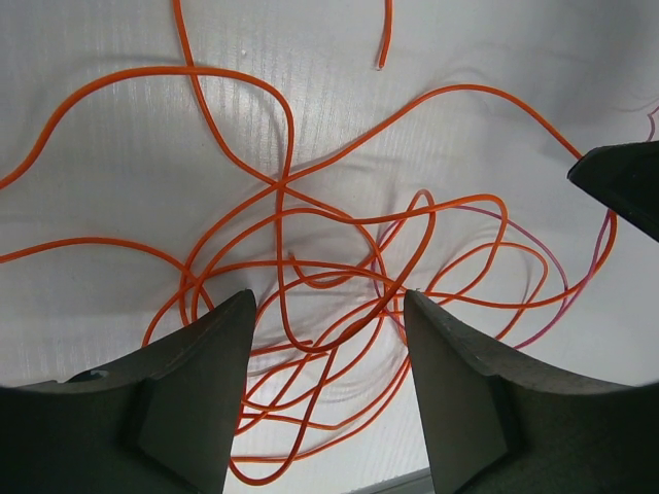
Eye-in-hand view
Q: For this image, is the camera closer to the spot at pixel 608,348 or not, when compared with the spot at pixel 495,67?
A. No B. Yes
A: A
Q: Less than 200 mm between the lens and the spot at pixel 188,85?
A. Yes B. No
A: A
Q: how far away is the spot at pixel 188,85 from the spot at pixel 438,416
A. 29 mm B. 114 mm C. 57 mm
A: B
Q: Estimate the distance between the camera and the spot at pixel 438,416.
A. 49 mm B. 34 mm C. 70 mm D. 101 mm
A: D
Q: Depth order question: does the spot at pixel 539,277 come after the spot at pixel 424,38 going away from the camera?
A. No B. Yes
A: B
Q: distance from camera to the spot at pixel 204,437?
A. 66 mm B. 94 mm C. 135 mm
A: B
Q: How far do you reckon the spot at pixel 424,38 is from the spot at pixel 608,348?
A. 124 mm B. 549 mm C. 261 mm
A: C
